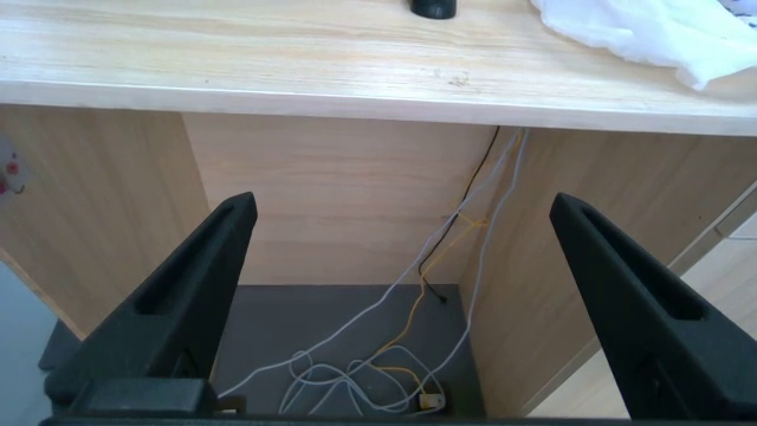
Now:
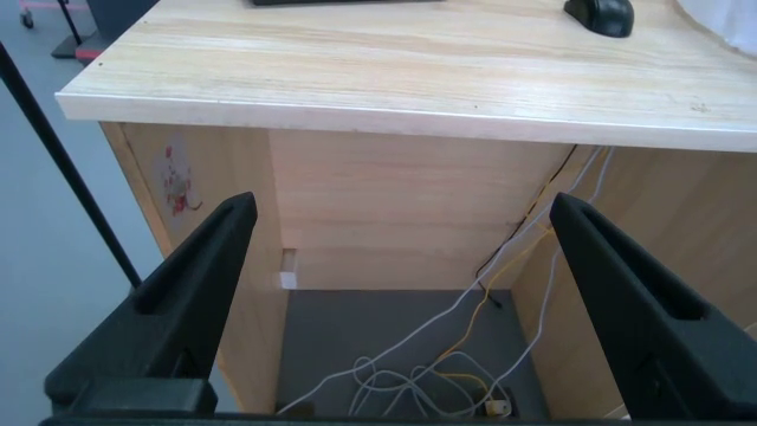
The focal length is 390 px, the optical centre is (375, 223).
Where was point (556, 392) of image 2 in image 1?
[490, 386]
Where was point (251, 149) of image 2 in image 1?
[148, 140]
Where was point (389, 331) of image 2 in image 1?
[330, 325]
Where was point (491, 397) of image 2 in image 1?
[423, 389]
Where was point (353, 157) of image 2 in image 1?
[270, 150]
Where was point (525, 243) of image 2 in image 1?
[463, 236]
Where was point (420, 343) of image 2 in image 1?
[359, 337]
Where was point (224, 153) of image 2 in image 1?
[90, 141]
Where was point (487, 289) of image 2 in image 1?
[434, 284]
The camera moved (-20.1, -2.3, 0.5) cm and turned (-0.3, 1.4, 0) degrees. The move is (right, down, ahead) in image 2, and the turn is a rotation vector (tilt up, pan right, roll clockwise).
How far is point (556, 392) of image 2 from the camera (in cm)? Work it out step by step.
Same point in image 1: (490, 386)
Lens distortion: small
With the camera's turn undone = (490, 386) rotated by (0.3, -1.4, 0) degrees = (479, 383)
Disparity in x = 479 - 556 = -77 px
Pixels from centre = 479 - 375 = 104 px
Depth = (focal length × move right - pixels from centre × move ahead) / disparity = (390 × (-20.1) - 104 × 0.5) / (-77) = (-7839 - 52) / (-77) = -7891 / (-77) = 102.5 cm
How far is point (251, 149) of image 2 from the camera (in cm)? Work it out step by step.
Same point in image 1: (148, 140)
Lens distortion: small
With the camera's turn undone = (148, 140) rotated by (0.3, -1.4, 0) degrees = (135, 137)
Disparity in x = 135 - 251 = -116 px
Pixels from centre = 135 - 375 = -240 px
Depth = (focal length × move right - pixels from centre × move ahead) / disparity = (390 × (-20.1) - (-240) × 0.5) / (-116) = (-7839 - (-120)) / (-116) = -7719 / (-116) = 66.5 cm
